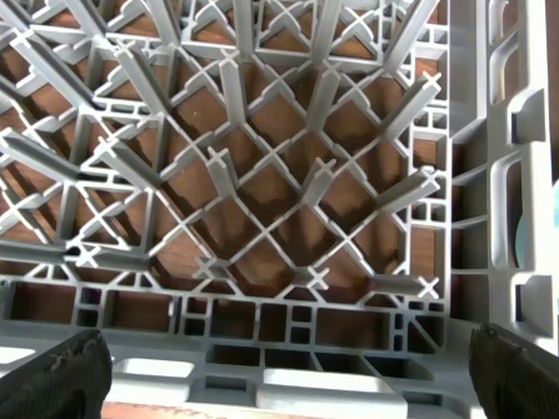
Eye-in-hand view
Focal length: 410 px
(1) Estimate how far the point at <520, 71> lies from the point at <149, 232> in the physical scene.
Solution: 24 cm.
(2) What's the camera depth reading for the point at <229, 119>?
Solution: 28 cm.
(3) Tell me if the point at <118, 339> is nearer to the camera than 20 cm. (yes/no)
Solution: No.
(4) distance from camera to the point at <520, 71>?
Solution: 21 cm.
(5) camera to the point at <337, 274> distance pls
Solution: 28 cm.
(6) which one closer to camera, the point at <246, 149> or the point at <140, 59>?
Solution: The point at <140, 59>.
